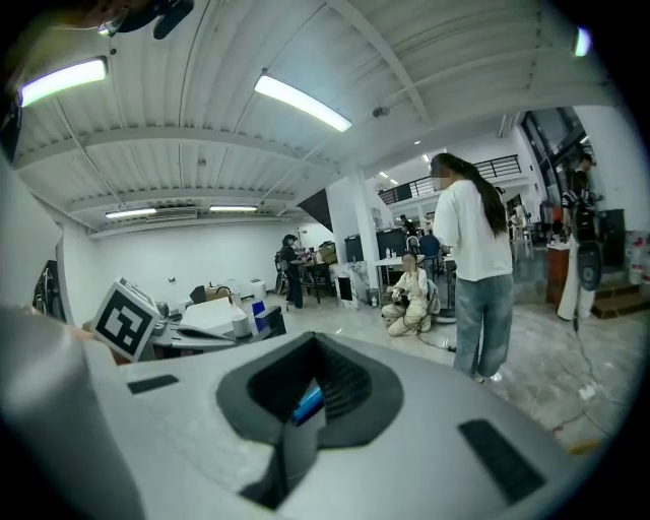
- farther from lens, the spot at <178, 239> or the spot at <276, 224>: The spot at <276, 224>.
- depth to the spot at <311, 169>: 9.4 ft.
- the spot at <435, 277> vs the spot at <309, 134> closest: The spot at <309, 134>.
